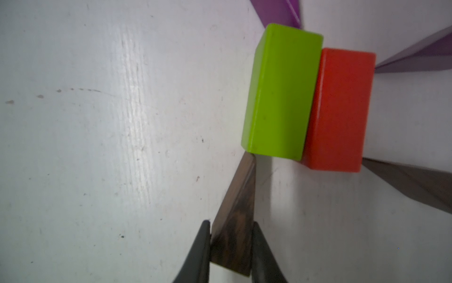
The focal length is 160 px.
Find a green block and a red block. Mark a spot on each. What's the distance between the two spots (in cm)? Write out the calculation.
Green block: pixel (289, 47), depth ≈ 8.3 cm
Red block: pixel (338, 121), depth ≈ 8.7 cm
Difference in the image plane ≈ 4.5 cm
Depth difference = 8.7 - 8.3 = 0.4 cm
Distance = √(difference in the image plane² + depth difference²) = √(4.5² + 0.4²) = 4.5 cm
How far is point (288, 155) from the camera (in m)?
0.09
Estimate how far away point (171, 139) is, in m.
0.11
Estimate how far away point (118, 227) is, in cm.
11.4
